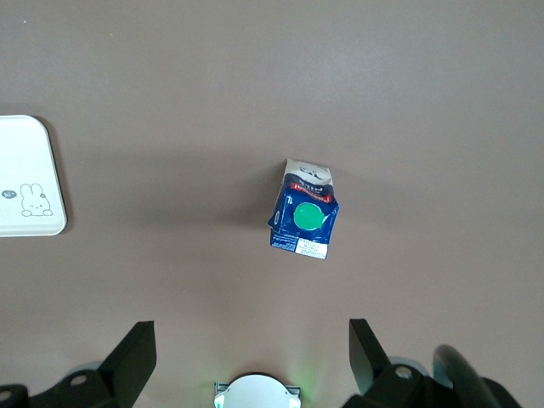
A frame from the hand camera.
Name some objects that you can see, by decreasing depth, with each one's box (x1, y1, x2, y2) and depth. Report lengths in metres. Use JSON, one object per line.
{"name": "white plastic tray", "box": [0, 116, 66, 236], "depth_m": 0.606}
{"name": "blue milk carton", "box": [268, 159, 339, 259], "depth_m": 0.389}

